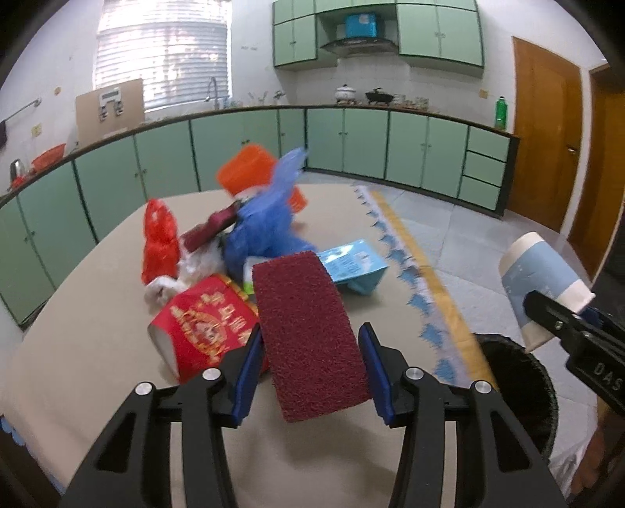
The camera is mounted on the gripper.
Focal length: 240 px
Q1. Ranking the objects by how close they appear to the image's bottom edge, closest first, does the dark red sponge rank above the tap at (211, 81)? Return JSON.
A1. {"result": "yes"}

Q2. Which direction should the tap be nudged, right or left, to bring it sideways toward the dark red sponge in the picture? Return JSON.
A2. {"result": "right"}

Q3. A time-of-flight sensor at the camera times light round trips. Which gives the shorter round trip: the dark red sponge or the tap? Return JSON.
A3. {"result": "the dark red sponge"}

Q4. If the arm swaps the places of the tap and the dark red sponge, which way does the dark red sponge travel in the image, right or left? Return JSON.
A4. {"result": "left"}

Q5. To move the red plastic bag at (161, 251) farther from the middle of the picture, which way would it have to go, left or right? Return JSON.
A5. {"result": "left"}

Q6. If the camera's view of one object were obstructed by the other after lining them up, which would be doing the obstructing, the tap or the dark red sponge? Return JSON.
A6. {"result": "the dark red sponge"}

